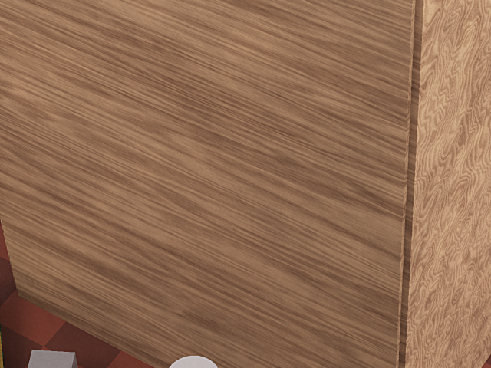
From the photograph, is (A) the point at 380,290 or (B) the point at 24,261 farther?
(B) the point at 24,261

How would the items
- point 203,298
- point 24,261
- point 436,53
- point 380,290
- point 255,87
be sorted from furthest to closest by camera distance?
point 24,261 → point 203,298 → point 380,290 → point 255,87 → point 436,53

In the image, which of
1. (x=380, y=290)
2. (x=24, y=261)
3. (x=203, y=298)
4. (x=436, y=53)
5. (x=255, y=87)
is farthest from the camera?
(x=24, y=261)

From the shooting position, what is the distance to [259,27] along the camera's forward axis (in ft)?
3.050

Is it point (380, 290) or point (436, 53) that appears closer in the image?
point (436, 53)

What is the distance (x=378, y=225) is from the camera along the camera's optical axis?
3.245ft

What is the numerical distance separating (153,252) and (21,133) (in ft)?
0.417

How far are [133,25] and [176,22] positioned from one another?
0.038 metres

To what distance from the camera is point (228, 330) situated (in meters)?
1.176

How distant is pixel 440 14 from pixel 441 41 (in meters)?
0.023

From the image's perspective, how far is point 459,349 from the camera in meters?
1.187

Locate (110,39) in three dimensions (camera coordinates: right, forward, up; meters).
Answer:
(-0.084, 1.021, 0.091)

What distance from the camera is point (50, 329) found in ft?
4.293

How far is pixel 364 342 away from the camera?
1.083 m

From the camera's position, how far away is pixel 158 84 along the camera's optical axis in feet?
3.358

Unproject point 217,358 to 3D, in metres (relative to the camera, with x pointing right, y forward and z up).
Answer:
(-0.021, 1.211, -0.130)

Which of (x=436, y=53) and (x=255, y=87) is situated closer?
(x=436, y=53)

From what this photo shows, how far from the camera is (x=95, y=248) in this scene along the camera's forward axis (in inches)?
47.51

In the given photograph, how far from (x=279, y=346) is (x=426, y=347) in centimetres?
10.7

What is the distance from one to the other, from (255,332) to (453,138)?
251mm

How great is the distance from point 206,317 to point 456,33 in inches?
14.12

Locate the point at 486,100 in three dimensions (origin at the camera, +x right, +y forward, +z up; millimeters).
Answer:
(148, 1004, 52)

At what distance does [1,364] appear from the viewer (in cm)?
125.9
